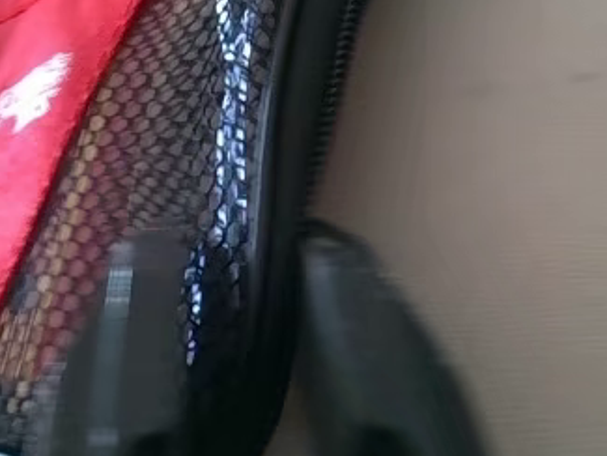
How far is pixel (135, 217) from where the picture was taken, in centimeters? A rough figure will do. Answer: 14cm
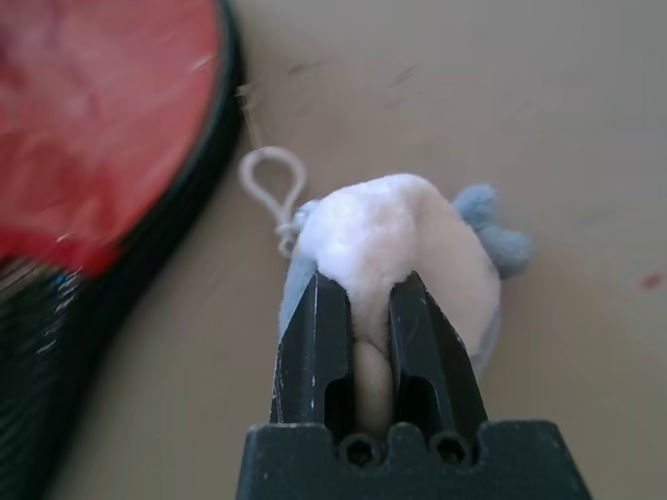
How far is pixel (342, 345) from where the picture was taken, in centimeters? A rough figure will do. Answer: 8cm
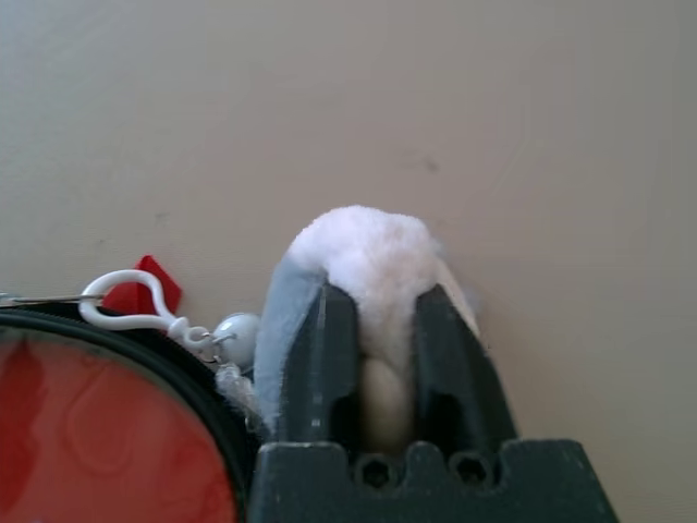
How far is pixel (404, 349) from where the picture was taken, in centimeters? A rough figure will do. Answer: 10cm
